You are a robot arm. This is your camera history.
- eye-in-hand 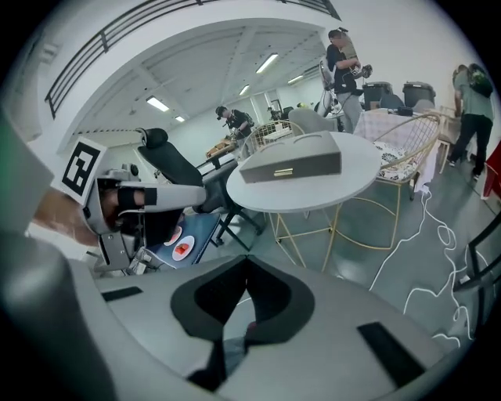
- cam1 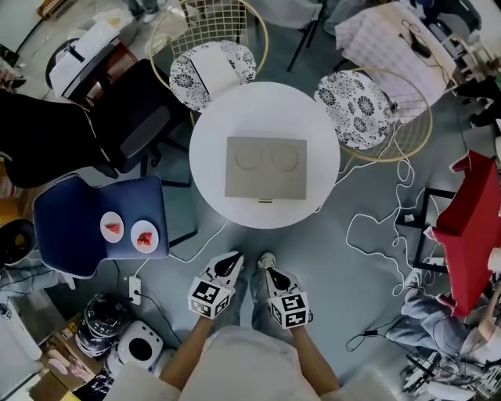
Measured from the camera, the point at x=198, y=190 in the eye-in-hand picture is 141mm away.
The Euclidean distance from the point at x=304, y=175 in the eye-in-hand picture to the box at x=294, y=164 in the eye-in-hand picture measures 35mm.
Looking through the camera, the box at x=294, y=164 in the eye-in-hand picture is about 236mm away.
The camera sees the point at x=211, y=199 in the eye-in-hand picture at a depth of 837mm.
